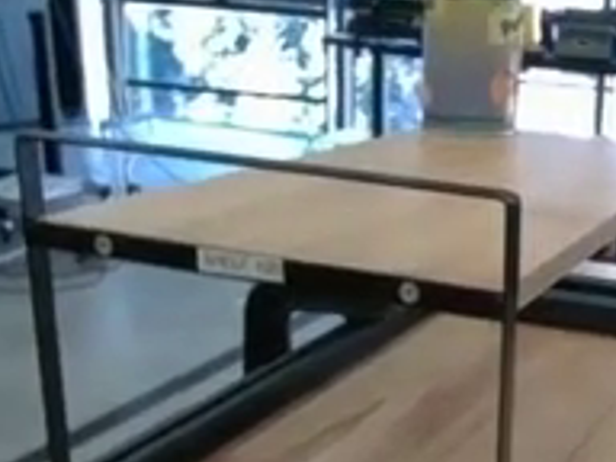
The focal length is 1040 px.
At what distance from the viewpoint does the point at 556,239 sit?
437 millimetres

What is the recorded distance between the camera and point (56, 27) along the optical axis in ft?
14.594

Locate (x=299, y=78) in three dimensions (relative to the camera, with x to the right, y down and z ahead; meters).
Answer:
(-0.005, -0.583, 4.263)

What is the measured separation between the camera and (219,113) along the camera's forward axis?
173.50 inches

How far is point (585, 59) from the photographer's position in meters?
3.483

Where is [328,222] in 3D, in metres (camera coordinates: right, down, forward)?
(0.011, -0.003, 0.460)

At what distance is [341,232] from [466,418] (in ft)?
0.738

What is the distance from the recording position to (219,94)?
4379 mm

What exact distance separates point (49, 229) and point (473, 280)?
17.6 centimetres

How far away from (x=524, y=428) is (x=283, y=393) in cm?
14.8

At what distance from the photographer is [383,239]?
431mm

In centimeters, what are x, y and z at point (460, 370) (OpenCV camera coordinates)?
(10.2, 9.4, 70.0)

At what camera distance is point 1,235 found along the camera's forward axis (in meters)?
4.041

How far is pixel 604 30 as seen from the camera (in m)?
3.445

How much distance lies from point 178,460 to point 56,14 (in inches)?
160.77

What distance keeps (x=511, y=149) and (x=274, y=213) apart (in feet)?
0.742

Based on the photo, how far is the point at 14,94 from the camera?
4192 mm
